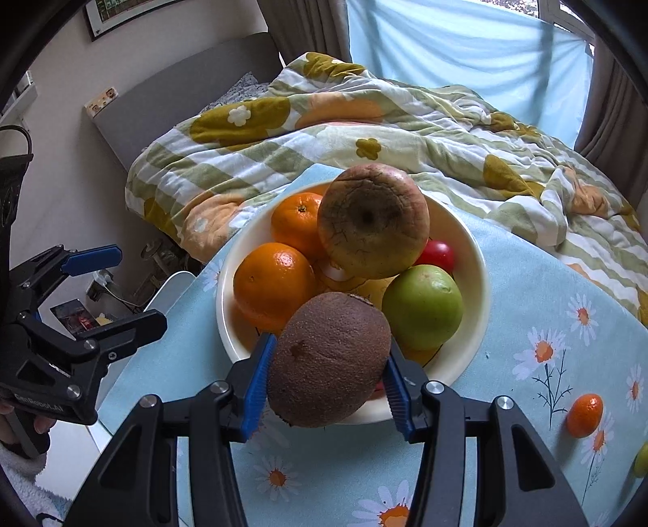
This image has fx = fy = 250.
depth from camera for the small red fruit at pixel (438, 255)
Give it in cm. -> 16.9cm
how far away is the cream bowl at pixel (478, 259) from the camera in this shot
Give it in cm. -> 15.6cm
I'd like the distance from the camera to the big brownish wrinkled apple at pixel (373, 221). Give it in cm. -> 13.4cm
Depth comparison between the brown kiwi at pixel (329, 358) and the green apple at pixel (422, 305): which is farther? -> The green apple
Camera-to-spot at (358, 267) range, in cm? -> 14.3cm
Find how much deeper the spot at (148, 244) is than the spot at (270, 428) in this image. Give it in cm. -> 81.3cm
